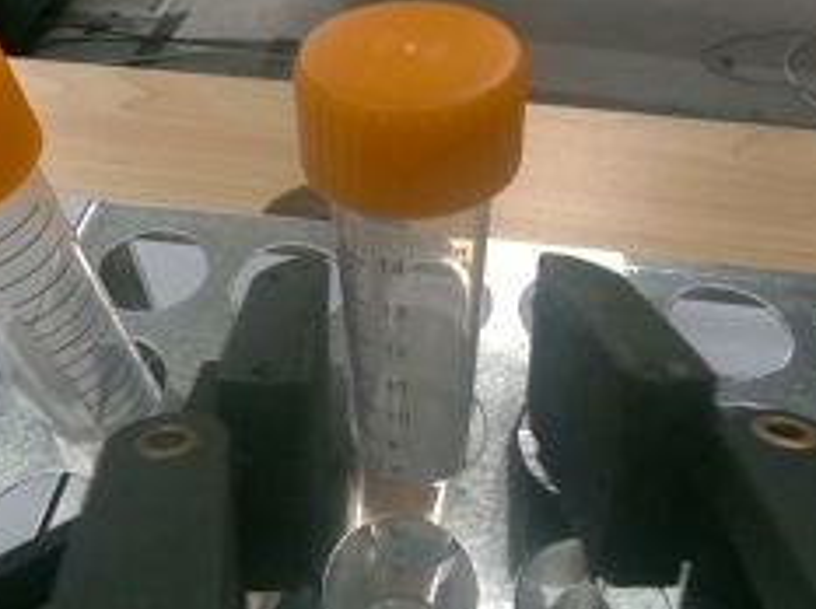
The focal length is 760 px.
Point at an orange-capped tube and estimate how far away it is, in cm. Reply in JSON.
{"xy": [411, 68], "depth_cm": 6.5}
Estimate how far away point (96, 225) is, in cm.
13.4
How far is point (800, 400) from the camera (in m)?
0.111
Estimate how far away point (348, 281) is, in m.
0.075
